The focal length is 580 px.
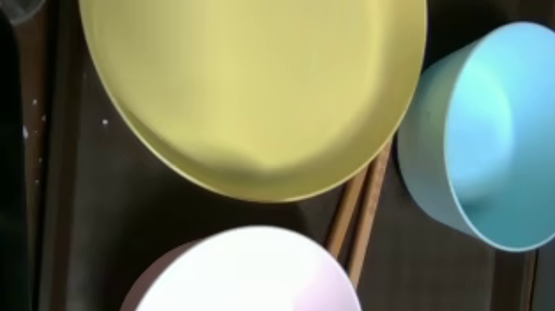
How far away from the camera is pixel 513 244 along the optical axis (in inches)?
12.87

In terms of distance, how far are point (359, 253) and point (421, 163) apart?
0.06 meters

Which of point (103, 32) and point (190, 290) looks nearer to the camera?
point (103, 32)

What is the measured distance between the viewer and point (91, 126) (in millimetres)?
245

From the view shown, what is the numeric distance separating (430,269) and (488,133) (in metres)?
0.09

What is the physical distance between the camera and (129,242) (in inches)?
10.02

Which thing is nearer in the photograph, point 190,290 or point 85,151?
point 85,151

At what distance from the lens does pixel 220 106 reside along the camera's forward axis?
0.28 metres

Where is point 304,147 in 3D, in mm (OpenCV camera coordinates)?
(13, -4, 303)

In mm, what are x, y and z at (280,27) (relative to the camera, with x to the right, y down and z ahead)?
(0, -63, 297)

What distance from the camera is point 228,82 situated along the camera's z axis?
281mm

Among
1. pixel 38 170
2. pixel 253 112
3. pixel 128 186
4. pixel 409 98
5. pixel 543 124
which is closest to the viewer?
pixel 38 170

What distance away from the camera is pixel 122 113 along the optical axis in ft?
0.77

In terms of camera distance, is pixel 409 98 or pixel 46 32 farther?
pixel 409 98

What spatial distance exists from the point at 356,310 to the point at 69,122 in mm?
153

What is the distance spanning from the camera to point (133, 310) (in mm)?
229

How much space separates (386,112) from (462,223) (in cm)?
6.9

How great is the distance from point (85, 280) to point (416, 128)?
0.613 feet

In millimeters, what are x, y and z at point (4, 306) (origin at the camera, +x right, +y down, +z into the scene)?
(-113, 63, 220)

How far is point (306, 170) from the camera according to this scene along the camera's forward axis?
298 mm

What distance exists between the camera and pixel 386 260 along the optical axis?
338 millimetres

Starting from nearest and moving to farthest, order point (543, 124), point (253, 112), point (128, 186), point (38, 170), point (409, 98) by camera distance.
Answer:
point (38, 170), point (128, 186), point (253, 112), point (409, 98), point (543, 124)

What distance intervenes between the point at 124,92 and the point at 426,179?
6.44 inches
